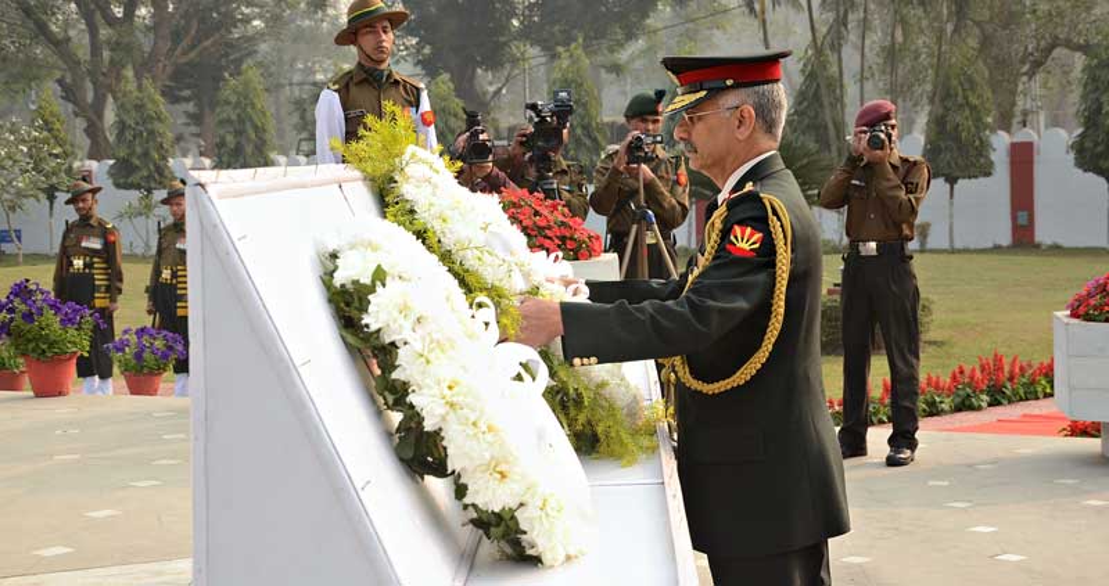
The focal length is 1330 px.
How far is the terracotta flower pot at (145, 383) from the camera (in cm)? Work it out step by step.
Opposite edges: (122, 376), (163, 376)
Real size ≈ 35.5 cm
Apparent size = 163 - 122 = 41 px
Depth = focal length · real size / apparent size = 1330 · 35.5 / 41 = 1151.6 cm
